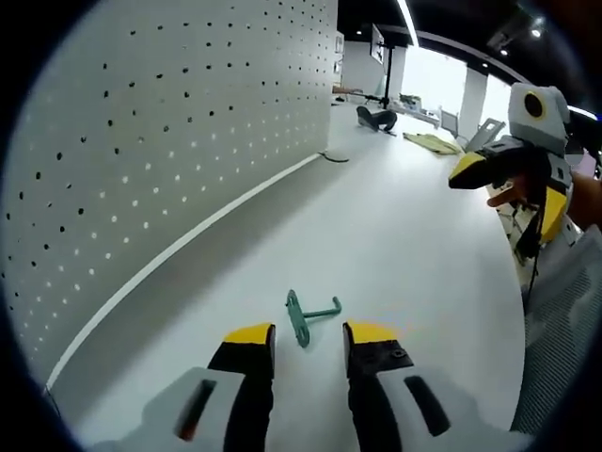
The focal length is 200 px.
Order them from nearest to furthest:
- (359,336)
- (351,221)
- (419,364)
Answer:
(359,336), (419,364), (351,221)

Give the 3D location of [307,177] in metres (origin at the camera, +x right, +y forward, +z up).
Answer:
(0.002, 0.319, 0.087)

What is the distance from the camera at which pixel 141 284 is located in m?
0.15

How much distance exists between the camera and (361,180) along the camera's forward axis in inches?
12.73

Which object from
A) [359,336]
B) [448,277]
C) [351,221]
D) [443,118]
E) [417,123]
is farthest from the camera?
[443,118]

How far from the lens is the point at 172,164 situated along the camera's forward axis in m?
0.15

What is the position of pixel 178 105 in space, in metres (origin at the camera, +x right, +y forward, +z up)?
(-0.114, 0.124, 0.111)

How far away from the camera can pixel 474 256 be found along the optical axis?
0.20 metres

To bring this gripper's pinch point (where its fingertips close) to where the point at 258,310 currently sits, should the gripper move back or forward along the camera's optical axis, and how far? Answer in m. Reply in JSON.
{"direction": "forward", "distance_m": 0.026}

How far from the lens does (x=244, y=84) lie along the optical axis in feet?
0.56

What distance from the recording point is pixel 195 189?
18.5 cm

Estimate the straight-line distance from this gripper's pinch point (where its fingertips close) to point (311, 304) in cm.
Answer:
3.5

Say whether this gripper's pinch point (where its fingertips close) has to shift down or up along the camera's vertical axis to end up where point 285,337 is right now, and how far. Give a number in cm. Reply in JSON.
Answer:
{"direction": "down", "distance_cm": 3.0}

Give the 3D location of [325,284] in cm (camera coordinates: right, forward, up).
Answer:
(1.8, 17.2, -4.8)

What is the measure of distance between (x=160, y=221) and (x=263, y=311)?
0.441 feet

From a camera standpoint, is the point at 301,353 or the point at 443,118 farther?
the point at 443,118

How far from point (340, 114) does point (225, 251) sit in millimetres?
940

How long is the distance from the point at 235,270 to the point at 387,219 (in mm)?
192

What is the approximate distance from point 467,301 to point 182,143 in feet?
1.08

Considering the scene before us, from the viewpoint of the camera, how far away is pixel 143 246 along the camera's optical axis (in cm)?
14.9

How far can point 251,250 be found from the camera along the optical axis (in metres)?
0.20

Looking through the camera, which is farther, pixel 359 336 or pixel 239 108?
pixel 239 108

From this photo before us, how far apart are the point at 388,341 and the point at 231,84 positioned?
252 mm

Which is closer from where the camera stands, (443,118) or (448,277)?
(448,277)

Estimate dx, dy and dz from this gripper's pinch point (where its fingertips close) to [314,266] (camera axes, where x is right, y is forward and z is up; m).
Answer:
(0.011, 0.062, 0.016)

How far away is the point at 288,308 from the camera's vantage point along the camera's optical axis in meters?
0.14

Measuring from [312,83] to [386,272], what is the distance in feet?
1.00
